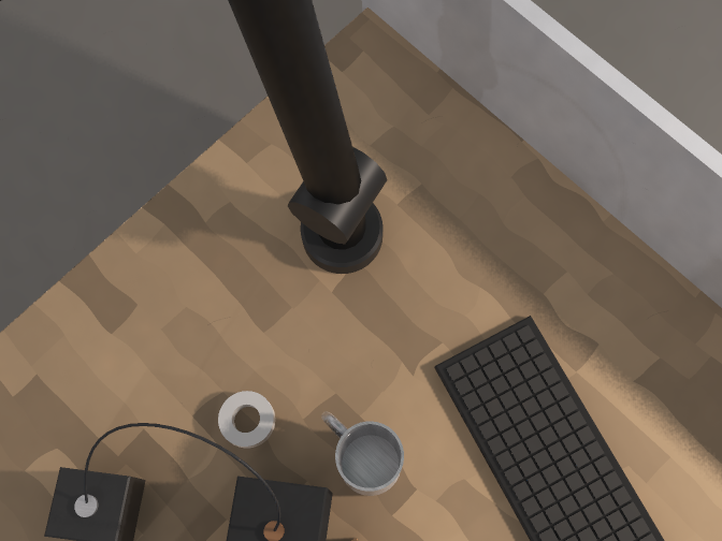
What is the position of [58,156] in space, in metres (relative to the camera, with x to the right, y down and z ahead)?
(-0.638, -0.242, 1.865)

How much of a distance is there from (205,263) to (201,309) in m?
0.058

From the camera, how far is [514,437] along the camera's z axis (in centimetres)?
98.5

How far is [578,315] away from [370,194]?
0.309 meters

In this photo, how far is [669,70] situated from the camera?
74.86 inches

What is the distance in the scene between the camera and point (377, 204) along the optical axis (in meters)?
1.088

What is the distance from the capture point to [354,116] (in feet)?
3.687

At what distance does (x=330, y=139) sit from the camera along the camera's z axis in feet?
2.571

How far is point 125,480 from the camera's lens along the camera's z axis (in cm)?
93.1

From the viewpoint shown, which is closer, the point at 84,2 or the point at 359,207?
the point at 359,207

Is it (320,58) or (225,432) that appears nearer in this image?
(320,58)

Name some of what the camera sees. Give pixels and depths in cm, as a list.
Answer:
- mug (366, 455): 99.5 cm
- keyboard (543, 441): 98.6 cm

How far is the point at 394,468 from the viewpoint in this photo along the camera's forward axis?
990mm

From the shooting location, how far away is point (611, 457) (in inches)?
38.54

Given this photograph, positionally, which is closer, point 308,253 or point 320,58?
point 320,58

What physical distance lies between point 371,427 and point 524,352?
0.210 meters

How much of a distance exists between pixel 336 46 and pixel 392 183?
0.680ft

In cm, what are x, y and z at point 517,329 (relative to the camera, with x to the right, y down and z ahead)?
(18.4, 6.9, 102.4)
